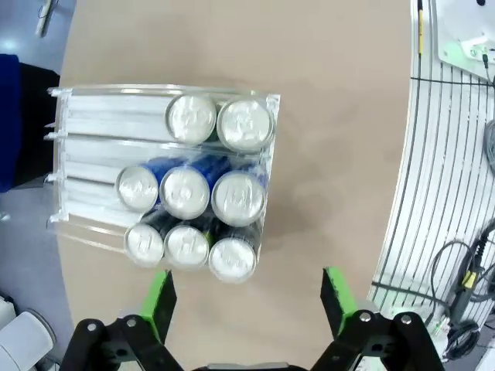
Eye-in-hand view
Grasp planning: width of the silver tops? (Unit: inches) Round it.
=> 2
